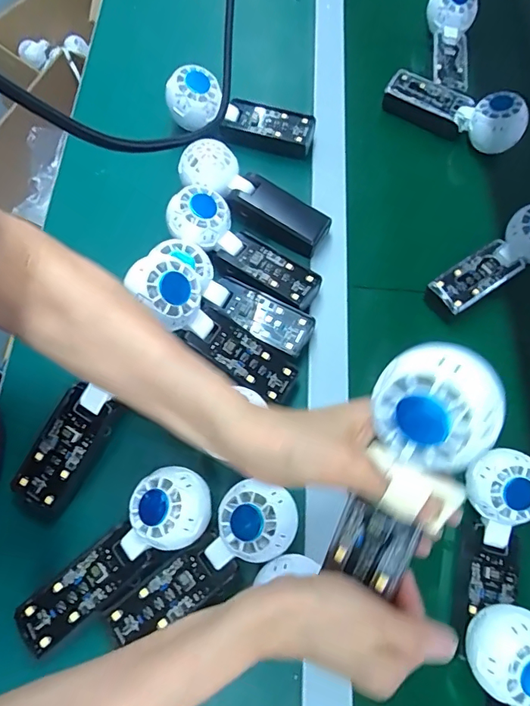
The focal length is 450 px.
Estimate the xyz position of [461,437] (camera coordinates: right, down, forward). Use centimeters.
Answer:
(9.2, 4.0, 20.4)

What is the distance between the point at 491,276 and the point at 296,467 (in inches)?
13.62

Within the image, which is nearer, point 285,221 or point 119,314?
point 119,314

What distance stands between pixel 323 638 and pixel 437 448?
120mm

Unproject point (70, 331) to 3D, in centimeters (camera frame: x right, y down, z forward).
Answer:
(-12.1, -1.2, 28.6)

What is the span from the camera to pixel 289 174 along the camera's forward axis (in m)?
0.557

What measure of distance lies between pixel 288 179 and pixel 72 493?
0.423 metres

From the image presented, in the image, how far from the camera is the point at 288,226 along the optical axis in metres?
0.475

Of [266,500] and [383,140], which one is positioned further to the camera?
[383,140]

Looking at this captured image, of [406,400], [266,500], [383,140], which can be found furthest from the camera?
[383,140]

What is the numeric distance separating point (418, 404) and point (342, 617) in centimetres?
12.5

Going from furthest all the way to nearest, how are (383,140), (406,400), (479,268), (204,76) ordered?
(383,140) > (204,76) > (479,268) > (406,400)

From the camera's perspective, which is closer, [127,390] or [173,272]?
[127,390]

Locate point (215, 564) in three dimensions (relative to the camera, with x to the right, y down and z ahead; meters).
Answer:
(-0.040, 0.173, 0.360)

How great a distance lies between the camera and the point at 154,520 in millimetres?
340

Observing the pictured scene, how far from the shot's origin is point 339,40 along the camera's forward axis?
0.665 m

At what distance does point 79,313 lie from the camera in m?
0.284

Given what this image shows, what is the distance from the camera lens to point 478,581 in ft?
1.168

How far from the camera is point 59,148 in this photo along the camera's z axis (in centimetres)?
91.0

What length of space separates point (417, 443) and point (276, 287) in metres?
0.265

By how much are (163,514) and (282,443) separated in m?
0.148

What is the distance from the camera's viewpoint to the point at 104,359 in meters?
0.281

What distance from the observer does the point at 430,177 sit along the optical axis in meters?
0.619
